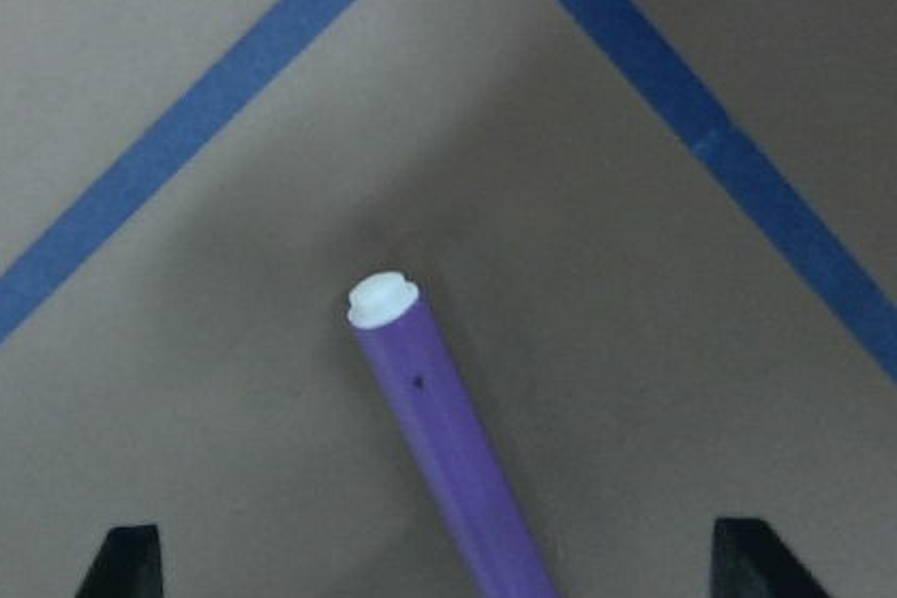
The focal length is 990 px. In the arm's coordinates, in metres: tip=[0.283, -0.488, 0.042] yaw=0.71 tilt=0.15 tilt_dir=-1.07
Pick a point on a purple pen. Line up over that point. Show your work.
Purple pen: pixel (388, 314)
Going straight down, the gripper lands at: (424, 433)
Gap right in the image: about -0.007 m
Gap up in the image: about 0.026 m
Image right, in the arm's axes = (cos(yaw), sin(yaw)) = (cos(0.71), sin(0.71)) = (0.758, 0.652)
Image up, in the arm's axes = (-sin(yaw), cos(yaw)) = (-0.652, 0.758)
Move = gap right * image right + gap up * image up = -0.007 * (0.758, 0.652) + 0.026 * (-0.652, 0.758) = (-0.022, 0.015) m
Goal = tip + move = (0.283, -0.488) + (-0.022, 0.015) = (0.261, -0.473) m
Length of the move = sqrt((-0.022)^2 + 0.015^2) = 0.027 m
Lined up to begin with (within 0.02 m)? 0.027 >= 0.02, so no
